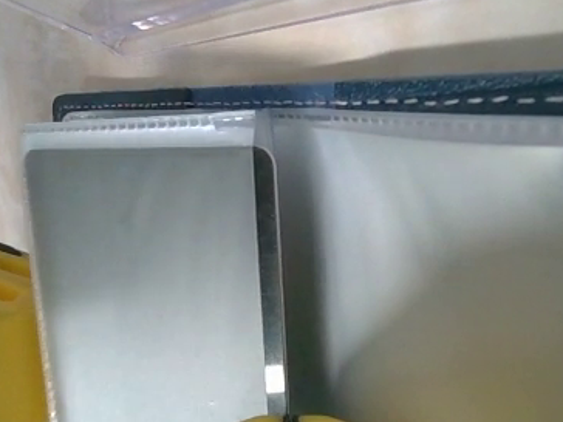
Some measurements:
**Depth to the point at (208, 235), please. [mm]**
Approximately 94 mm.

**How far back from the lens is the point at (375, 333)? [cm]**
Around 9.0 cm.

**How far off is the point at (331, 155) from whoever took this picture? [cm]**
9.1 cm from the camera.

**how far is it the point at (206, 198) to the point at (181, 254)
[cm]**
Approximately 1.1 cm.

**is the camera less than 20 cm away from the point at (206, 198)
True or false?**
True.

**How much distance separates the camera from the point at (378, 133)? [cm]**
It's about 8.5 cm away.

